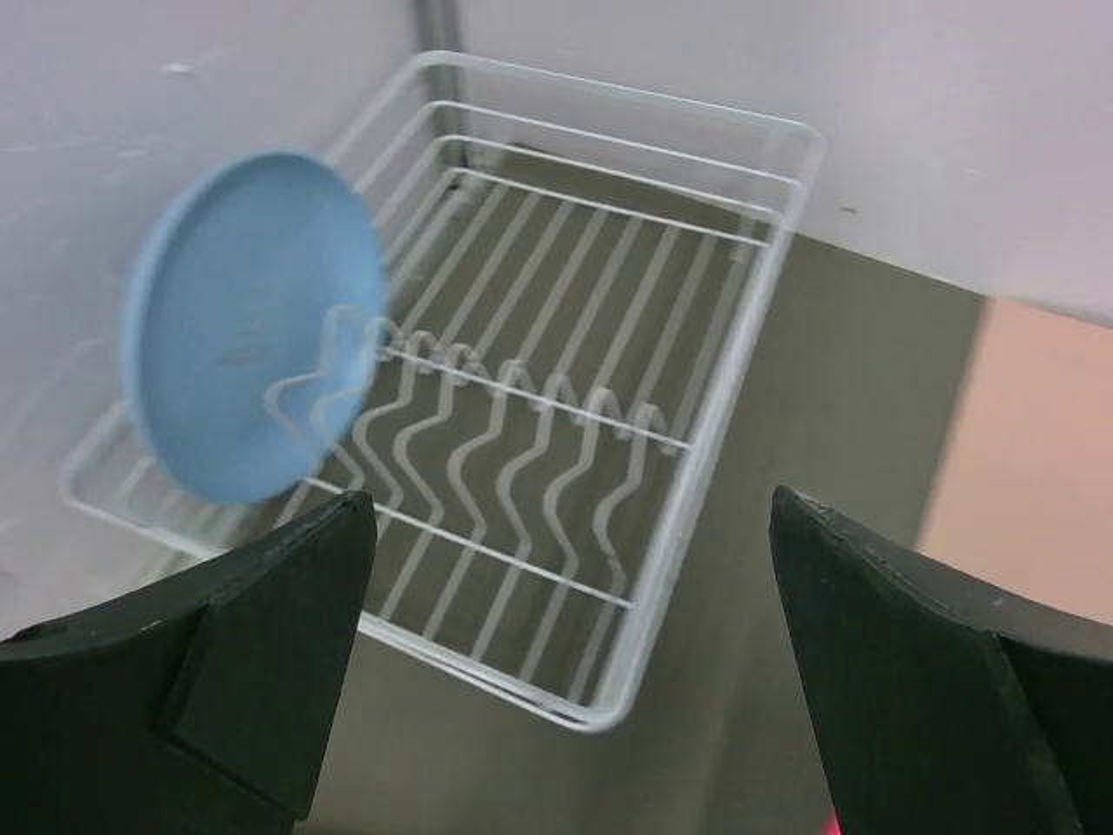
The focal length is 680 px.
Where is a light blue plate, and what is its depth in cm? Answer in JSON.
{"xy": [268, 244], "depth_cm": 38.0}
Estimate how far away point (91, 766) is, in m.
0.065
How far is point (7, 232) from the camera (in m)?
0.300
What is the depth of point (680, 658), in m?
0.399
